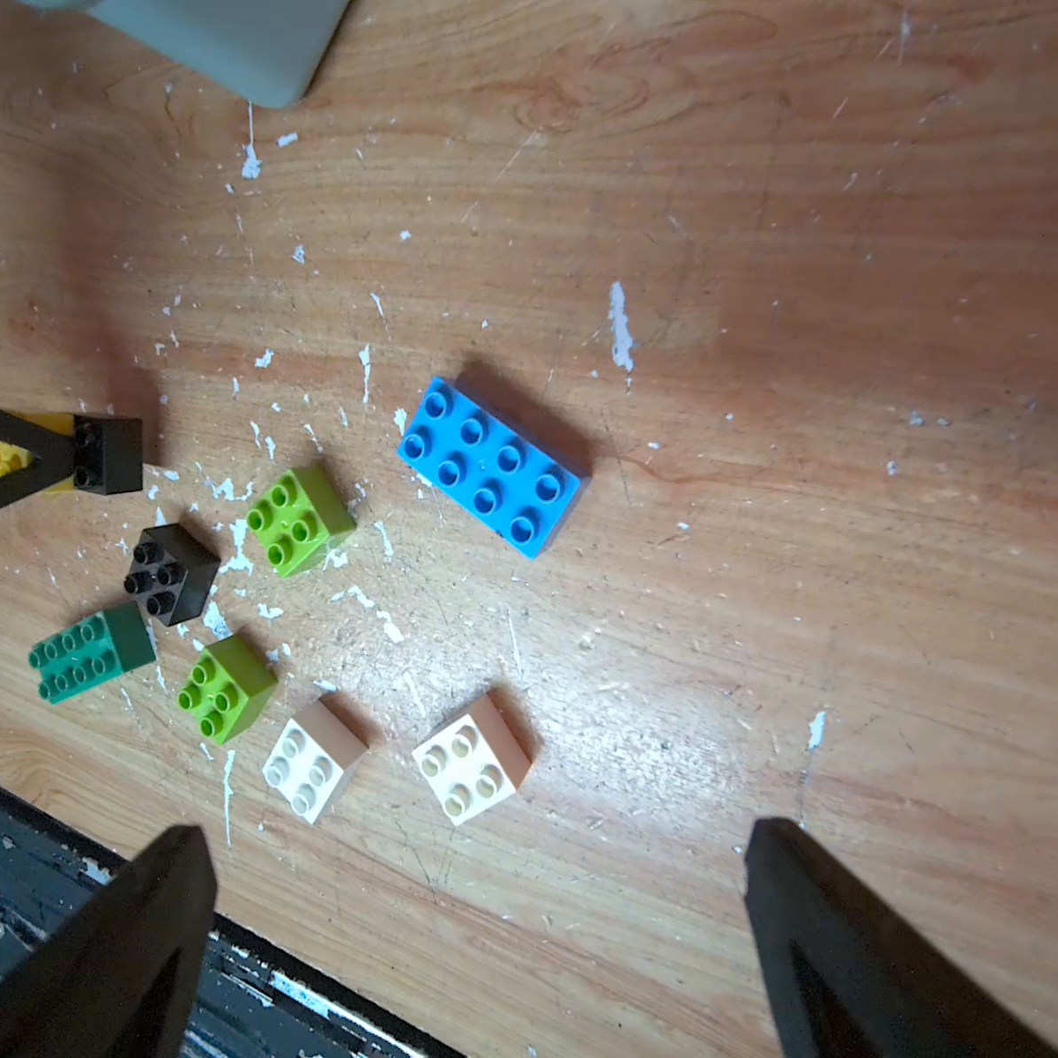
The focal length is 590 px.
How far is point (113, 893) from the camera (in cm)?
7.8
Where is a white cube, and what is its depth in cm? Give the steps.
Position in the image: (474, 765)
Endpoints: (431, 787), (513, 735)
Size in the image = sqrt((513 - 431)^2 + (787 - 735)^2) = 97 px
True size ≈ 3.7 cm
Distance = focal length * true size / size in the image = 590 * 3.7 / 97 = 22.5 cm
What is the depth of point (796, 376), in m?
0.185
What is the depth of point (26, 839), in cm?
37.8
